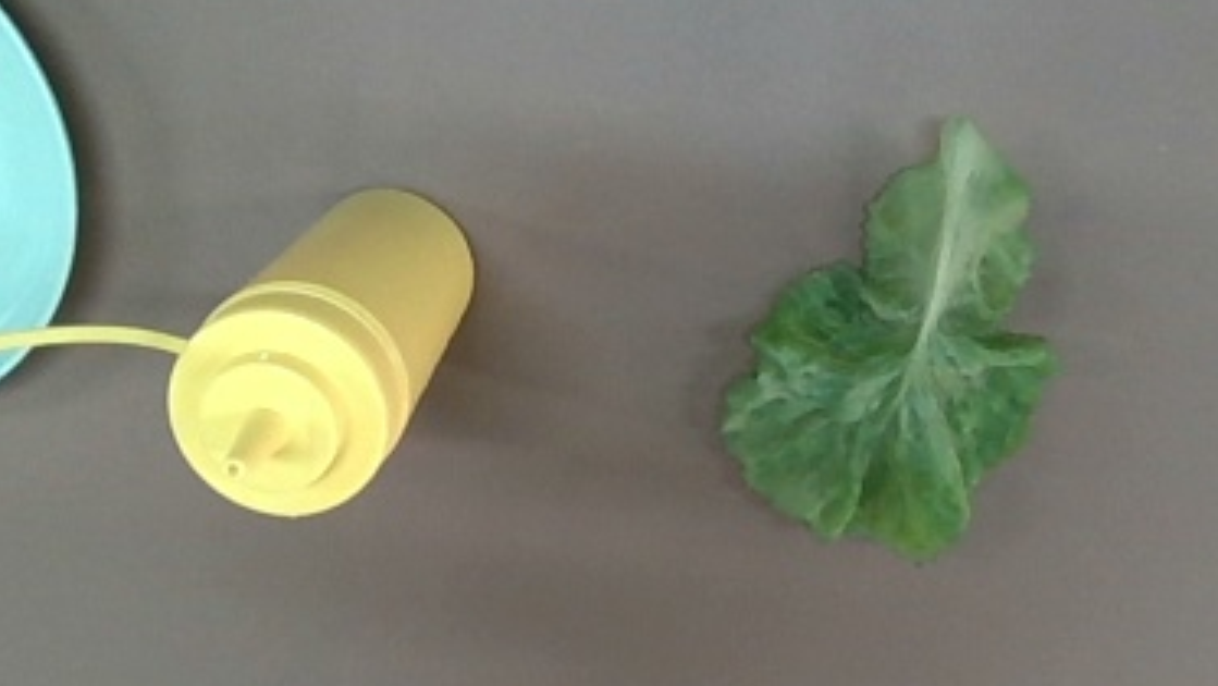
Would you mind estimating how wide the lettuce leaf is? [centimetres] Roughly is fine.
11 cm
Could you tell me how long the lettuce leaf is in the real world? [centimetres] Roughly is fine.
15 cm
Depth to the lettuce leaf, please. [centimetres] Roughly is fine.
48 cm
